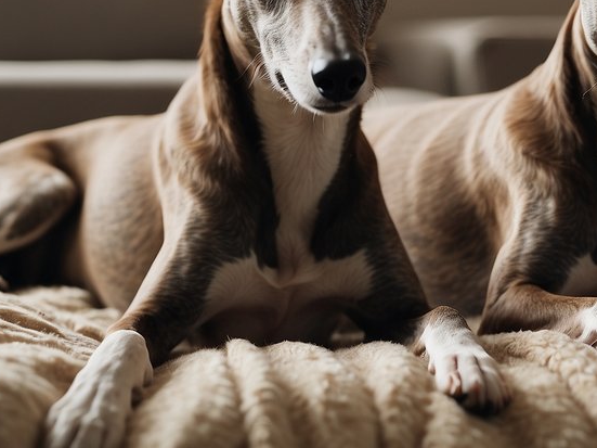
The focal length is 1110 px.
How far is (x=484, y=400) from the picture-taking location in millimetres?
1288

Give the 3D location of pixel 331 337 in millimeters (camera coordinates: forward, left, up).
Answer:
(1906, -57, -193)

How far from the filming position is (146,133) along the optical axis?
2167 mm

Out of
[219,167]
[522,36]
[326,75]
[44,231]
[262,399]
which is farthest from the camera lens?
[522,36]

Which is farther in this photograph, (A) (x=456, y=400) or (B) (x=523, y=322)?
(B) (x=523, y=322)

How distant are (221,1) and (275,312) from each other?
0.52 metres

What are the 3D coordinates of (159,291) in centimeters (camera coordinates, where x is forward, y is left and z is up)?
(169, 21, -10)

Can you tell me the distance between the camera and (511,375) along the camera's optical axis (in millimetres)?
1381

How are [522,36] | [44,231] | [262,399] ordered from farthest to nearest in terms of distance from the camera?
[522,36], [44,231], [262,399]

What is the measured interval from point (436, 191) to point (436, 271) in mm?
153

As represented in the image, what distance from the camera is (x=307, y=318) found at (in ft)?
6.03

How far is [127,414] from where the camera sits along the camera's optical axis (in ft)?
4.12

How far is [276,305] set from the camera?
1.79 m

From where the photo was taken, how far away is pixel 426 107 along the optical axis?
7.97 feet

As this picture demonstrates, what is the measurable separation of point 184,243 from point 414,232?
56cm

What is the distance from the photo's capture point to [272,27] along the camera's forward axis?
1645mm

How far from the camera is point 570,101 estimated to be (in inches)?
71.7

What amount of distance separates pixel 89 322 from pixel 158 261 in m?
0.21

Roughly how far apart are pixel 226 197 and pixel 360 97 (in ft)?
1.02

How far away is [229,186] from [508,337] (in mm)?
503

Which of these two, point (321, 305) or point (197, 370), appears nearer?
point (197, 370)

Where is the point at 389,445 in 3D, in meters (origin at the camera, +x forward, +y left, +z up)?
(1.21, -0.10, -0.24)

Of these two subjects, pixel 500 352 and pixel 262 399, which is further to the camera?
pixel 500 352
